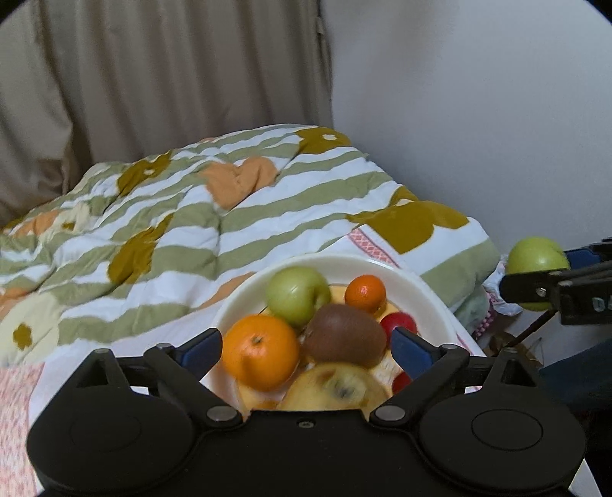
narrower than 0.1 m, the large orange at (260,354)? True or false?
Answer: true
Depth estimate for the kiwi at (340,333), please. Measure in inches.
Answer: Estimated at 7.6 in.
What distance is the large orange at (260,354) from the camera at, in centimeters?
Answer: 18.9 cm or so.
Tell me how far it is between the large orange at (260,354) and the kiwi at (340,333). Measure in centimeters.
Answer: Somewhere around 5.8 cm.
